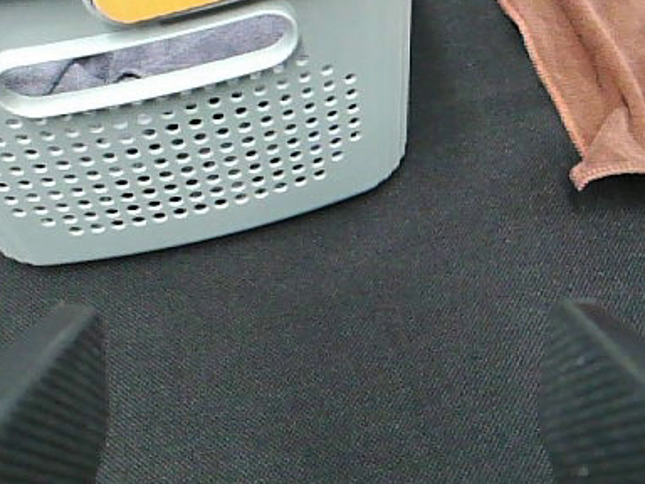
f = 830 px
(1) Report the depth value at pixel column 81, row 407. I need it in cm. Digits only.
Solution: 11.2
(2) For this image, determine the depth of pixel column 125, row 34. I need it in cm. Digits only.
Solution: 29.9
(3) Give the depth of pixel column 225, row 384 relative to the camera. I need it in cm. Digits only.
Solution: 39.6
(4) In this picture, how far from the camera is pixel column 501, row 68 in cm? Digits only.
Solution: 49.3
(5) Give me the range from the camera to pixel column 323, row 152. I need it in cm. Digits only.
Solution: 40.0
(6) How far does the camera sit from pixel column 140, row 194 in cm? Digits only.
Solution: 38.9
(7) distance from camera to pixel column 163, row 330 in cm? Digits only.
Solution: 41.5
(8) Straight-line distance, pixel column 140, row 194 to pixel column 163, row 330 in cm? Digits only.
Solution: 7.1
